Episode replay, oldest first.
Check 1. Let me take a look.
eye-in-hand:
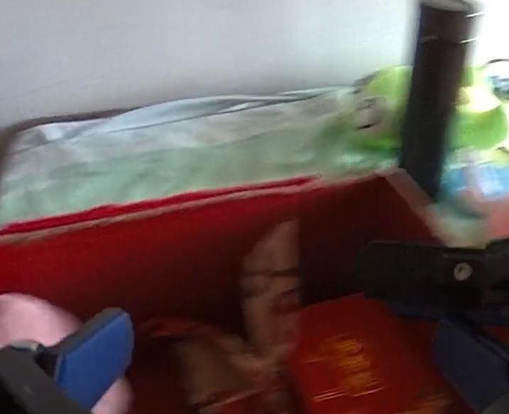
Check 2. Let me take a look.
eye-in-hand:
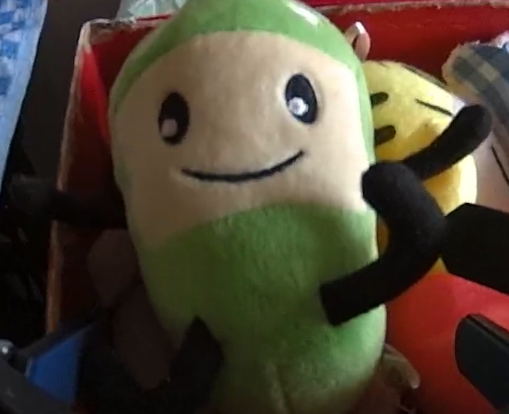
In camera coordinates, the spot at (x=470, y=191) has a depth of 15.0 cm.
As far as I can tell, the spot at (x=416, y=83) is 17.8 cm from the camera.
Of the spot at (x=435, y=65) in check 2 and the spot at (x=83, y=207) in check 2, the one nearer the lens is the spot at (x=83, y=207) in check 2.
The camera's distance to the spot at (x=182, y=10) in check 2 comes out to 13.7 cm.
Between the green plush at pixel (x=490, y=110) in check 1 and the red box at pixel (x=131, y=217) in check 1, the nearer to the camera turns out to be the red box.
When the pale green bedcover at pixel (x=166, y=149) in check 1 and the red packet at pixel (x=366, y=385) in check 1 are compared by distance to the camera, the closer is the red packet.
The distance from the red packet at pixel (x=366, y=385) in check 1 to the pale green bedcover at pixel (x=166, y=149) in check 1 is 35.6 cm.
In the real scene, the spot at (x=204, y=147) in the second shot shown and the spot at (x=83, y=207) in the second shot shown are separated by 4.6 cm, point to point.
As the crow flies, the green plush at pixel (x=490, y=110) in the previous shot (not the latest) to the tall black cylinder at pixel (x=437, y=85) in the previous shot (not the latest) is 13.2 cm.
